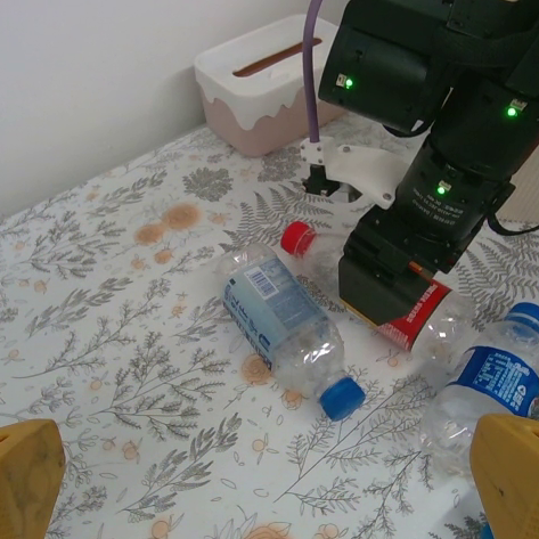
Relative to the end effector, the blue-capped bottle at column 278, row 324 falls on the right.
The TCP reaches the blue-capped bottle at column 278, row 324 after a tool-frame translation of 1.2 cm to the right, 11.4 cm down and 22.9 cm forward.
